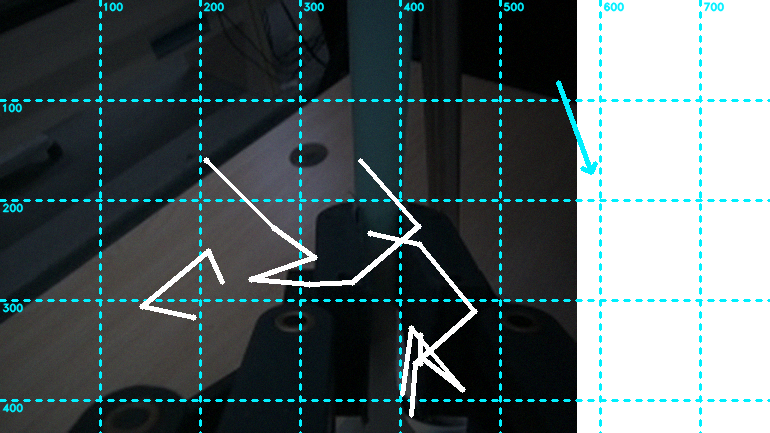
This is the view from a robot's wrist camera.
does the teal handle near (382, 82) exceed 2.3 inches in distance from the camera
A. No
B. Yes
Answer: B.
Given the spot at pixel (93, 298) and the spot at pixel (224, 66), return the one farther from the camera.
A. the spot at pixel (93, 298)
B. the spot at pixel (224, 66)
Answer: B.
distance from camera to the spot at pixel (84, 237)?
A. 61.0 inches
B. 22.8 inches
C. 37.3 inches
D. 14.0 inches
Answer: A.
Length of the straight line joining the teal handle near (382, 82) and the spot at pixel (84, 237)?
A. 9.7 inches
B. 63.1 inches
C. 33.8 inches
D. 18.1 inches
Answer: B.
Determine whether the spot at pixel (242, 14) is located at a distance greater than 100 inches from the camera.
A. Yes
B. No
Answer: B.
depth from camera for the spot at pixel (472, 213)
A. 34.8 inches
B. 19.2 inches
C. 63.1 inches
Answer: B.
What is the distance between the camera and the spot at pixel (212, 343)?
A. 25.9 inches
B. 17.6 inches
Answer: B.
